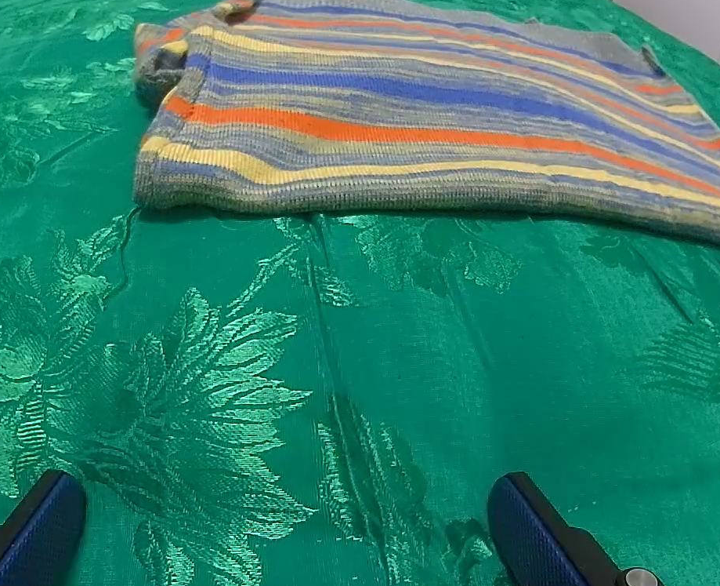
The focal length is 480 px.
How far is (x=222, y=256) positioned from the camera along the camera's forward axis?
0.128m

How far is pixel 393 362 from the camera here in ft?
0.374

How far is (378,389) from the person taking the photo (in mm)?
109

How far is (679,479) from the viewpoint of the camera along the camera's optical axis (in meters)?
0.100

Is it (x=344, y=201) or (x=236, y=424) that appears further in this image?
(x=344, y=201)

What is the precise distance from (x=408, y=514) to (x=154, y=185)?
109 mm

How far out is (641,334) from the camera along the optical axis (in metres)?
0.129

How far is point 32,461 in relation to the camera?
8.3 cm

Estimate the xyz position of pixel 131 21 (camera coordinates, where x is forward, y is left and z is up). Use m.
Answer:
(0.283, 0.158, 0.205)

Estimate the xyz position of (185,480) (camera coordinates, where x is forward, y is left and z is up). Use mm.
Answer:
(89, 35, -39)

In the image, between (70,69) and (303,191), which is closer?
(303,191)

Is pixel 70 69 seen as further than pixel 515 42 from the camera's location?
No

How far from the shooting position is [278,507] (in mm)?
89

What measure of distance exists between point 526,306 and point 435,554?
72 mm

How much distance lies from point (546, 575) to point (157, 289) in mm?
114

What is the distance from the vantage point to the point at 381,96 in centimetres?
17.2

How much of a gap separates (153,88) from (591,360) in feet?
0.589
